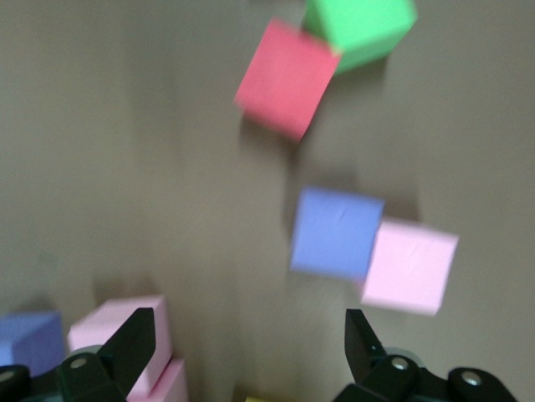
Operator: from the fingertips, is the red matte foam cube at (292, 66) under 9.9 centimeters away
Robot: No
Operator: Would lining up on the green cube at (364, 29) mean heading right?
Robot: Yes
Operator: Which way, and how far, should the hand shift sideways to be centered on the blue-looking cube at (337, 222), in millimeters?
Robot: 62 millimeters to the right
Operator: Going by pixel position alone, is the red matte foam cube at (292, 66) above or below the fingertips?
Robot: Above
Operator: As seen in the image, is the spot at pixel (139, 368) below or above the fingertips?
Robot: Below
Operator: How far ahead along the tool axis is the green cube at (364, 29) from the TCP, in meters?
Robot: 0.087 meters
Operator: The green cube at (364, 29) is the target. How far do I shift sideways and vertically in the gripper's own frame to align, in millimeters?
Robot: 79 millimeters to the right / 183 millimeters up
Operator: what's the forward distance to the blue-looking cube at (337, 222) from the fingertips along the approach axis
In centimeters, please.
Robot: 8.9 centimeters
